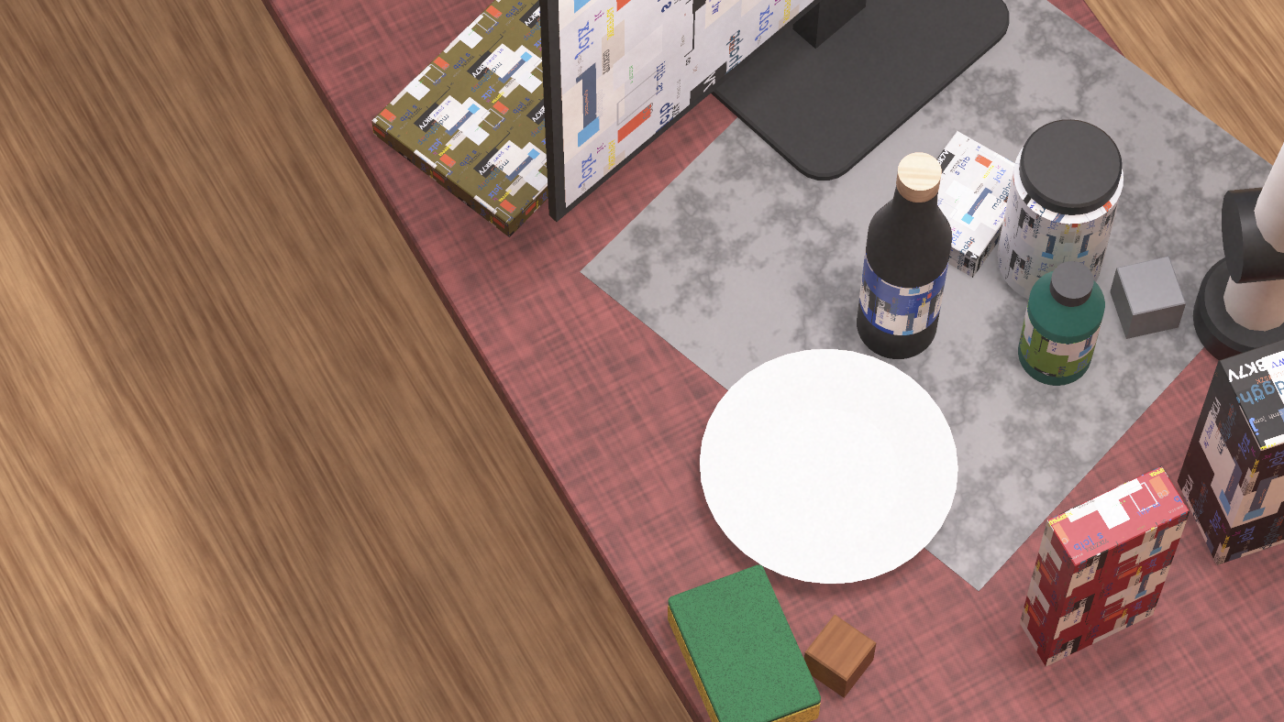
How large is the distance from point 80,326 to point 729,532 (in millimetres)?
1060

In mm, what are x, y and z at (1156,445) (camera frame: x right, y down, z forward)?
(377, 62, 2552)

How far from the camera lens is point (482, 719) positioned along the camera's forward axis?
10.426ft

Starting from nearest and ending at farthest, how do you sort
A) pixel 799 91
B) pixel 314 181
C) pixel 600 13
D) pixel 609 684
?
pixel 600 13 → pixel 799 91 → pixel 609 684 → pixel 314 181

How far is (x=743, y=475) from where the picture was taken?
2.531 metres

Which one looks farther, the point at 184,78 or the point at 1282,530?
the point at 184,78

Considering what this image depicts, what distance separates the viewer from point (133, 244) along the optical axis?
339.3 cm

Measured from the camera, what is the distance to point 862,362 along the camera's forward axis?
255.8 cm

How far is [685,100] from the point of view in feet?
8.322

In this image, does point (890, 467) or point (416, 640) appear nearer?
point (890, 467)

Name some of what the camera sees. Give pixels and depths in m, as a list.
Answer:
- bottle (1061,324): 2.495 m
- jar (1059,202): 2.468 m

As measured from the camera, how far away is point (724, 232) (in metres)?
2.629

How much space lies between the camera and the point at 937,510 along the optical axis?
2.506 m

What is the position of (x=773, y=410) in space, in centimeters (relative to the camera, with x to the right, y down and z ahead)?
(9.6, 3.7, 255.4)

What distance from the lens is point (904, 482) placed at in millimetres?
2532

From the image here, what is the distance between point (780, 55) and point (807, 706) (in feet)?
1.780

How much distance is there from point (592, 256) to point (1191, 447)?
472mm

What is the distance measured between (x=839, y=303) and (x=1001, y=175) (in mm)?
156
